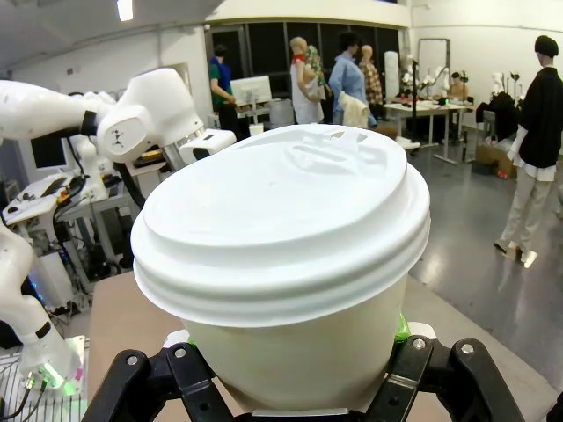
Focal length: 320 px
Find the depth of the spot at pixel column 18, row 214. Measure in meters.
1.7 meters
What's the distance from my viewpoint to the spot at pixel column 496, row 134, in meters?
3.6 meters
I want to know how far the spot at pixel column 96, row 54 is from the camera. Measure in meters.
4.7 meters
Distance of the spot at pixel column 75, row 253 relative to the spot at pixel column 18, row 214, in meters?
0.5 meters
What's the range from the camera to the spot at pixel column 214, row 17, in meters?
5.1 meters
Between the spot at pixel column 493, row 77 and the spot at pixel column 200, row 33, which is further from where the shot was taken?
the spot at pixel column 200, row 33
distance camera the spot at pixel column 75, row 253
Measure in meters.
1.9 meters
